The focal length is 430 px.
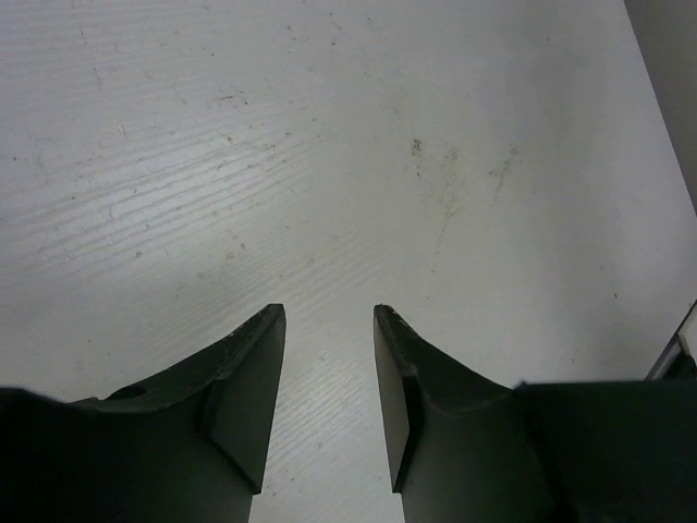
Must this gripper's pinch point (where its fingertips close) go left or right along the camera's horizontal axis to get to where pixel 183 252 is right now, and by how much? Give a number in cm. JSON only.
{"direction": "left", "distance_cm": 6.2}

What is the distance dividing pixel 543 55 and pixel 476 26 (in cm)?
8.4

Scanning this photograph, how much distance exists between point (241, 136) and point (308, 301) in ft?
0.279

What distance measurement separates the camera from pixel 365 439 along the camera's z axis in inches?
8.58

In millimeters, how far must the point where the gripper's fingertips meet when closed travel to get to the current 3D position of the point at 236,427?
67

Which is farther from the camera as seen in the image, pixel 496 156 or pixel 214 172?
pixel 496 156

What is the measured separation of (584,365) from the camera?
331 mm

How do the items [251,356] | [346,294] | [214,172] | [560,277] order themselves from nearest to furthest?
[251,356] < [214,172] < [346,294] < [560,277]

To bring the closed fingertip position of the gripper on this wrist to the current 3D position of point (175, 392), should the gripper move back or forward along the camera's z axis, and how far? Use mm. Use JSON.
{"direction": "back", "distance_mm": 75}

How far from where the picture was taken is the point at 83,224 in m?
0.162

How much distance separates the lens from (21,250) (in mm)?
151

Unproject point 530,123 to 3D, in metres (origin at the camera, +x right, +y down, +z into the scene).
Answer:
(0.149, -0.113, 0.331)

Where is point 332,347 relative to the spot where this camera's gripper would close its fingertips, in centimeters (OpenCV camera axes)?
(0.1, 2.3, 6.4)

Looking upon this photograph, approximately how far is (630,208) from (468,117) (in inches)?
8.84

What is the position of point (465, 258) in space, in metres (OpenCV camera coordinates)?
(0.080, -0.006, 0.273)

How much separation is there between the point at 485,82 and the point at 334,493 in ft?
0.935

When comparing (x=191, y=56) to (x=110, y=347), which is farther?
(x=191, y=56)

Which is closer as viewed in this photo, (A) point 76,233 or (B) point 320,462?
(A) point 76,233

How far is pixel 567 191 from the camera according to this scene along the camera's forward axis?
1.141ft

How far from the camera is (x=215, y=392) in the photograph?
0.248 ft

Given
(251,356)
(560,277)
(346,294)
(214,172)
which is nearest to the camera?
(251,356)

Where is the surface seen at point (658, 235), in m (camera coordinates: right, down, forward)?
(0.326, -0.032, 0.430)

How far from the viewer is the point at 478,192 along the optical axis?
287mm

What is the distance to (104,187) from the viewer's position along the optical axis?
168 mm

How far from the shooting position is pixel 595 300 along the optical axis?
0.350 m

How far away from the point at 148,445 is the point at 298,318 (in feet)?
0.511
